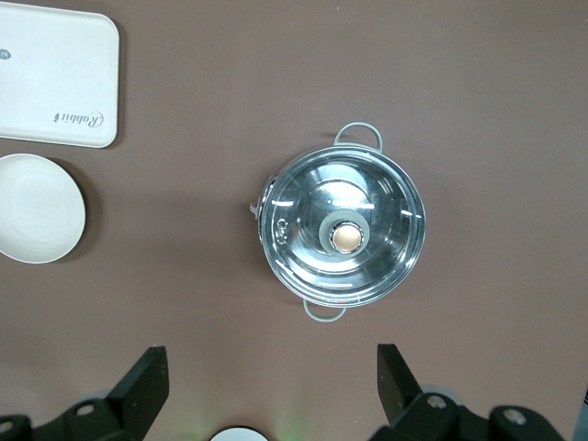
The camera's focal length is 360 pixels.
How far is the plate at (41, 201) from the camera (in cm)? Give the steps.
Physical size ≈ 19.2 cm
Opposite edges: (42, 157), (42, 262)
Apparent size = 262 − 157 = 105 px
Distance = focal length × physical size ÷ apparent size = 360 × 19.2 ÷ 105 = 65.8 cm
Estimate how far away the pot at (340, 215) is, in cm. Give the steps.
Physical size ≈ 23.8 cm
Opposite edges: (273, 270), (411, 180)
Apparent size = √((411 − 273)² + (270 − 180)²) = 165 px
Distance = focal length × physical size ÷ apparent size = 360 × 23.8 ÷ 165 = 51.9 cm
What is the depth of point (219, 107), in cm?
62.0
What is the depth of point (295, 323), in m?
0.685
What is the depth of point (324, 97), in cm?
61.6
